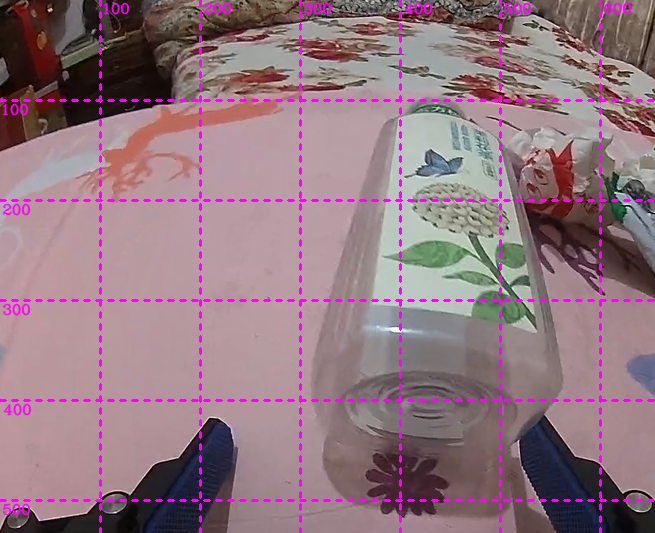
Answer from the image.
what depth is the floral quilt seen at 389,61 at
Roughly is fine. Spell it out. Seventy-two centimetres.
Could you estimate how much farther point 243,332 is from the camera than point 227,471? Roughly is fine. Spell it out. Five centimetres.
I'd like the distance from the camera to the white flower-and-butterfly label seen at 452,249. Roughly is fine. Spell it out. Nine centimetres.
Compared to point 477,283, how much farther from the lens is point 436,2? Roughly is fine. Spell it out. One hundred nine centimetres.
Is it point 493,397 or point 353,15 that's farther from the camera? Point 353,15.
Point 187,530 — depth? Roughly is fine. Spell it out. Seven centimetres.
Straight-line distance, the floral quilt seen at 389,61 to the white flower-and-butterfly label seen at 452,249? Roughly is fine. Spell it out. Seventy-seven centimetres.
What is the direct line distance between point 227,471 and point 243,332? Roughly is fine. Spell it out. Six centimetres.
